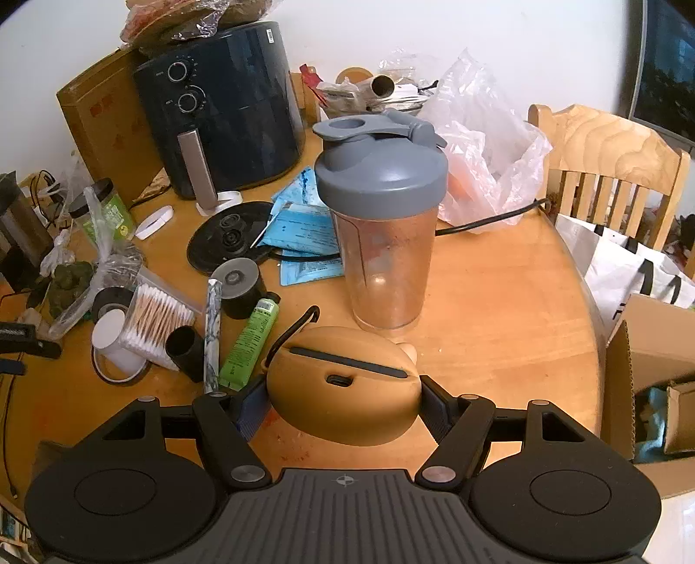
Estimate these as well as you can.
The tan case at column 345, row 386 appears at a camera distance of 0.106 m.
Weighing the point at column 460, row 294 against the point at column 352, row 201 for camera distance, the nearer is the point at column 352, row 201.
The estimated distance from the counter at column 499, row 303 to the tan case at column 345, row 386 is 0.263 m.
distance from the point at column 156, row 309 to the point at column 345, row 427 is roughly 0.244 m
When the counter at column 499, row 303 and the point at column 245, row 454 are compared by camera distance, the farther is the counter at column 499, row 303.
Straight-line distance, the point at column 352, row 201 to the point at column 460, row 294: 0.190 m.
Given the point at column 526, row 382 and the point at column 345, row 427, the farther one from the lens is the point at column 526, row 382.
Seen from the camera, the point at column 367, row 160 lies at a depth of 0.169 m.
